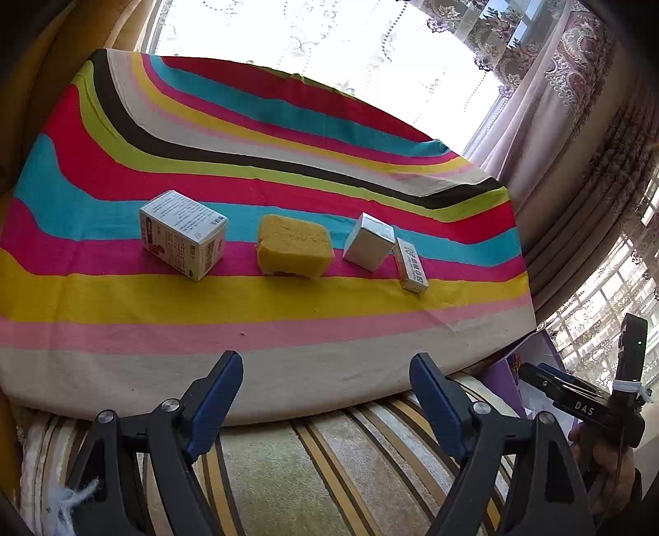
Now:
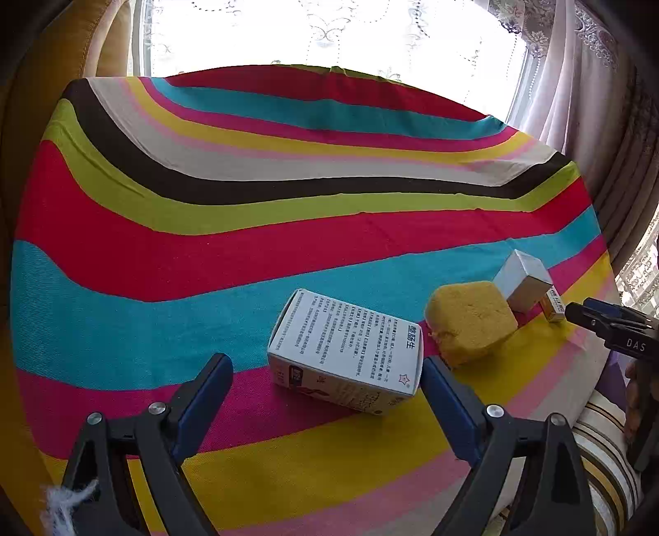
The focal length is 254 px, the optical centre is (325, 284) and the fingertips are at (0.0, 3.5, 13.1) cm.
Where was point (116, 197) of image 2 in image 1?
[99, 133]
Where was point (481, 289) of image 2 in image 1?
[307, 225]
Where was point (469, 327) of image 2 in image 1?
[276, 238]
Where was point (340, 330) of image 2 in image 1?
[179, 208]
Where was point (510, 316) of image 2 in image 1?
[327, 249]
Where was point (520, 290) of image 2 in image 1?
[358, 242]
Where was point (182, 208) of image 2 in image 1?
[136, 152]
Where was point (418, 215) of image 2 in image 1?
[305, 190]
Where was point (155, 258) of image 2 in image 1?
[109, 176]
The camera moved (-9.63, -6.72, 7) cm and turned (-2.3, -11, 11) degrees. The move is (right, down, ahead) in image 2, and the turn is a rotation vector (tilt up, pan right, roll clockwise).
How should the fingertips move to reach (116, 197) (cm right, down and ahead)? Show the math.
In image 1: (99, 133)
Lens distortion: too large to triangulate
Depth ≈ 14.3 cm
Right of the camera ≈ -16.8 cm
Down from the camera ≈ -7.0 cm
From the fingertips = (right, down, depth) - fingertips = (-16.8, -7.0, 14.3) - (0.0, 3.5, 13.1) = (-16.8, -10.5, 1.2) cm
Between the fingers? no
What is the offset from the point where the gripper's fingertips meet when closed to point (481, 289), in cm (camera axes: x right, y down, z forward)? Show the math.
In image 1: (307, 225)
Lens distortion: too large to triangulate
Depth ≈ 15.7 cm
Right of the camera ≈ 11.2 cm
Down from the camera ≈ 0.3 cm
From the fingertips = (right, down, depth) - fingertips = (11.2, 0.3, 15.7) - (0.0, 3.5, 13.1) = (11.2, -3.2, 2.6) cm
Between the fingers? no
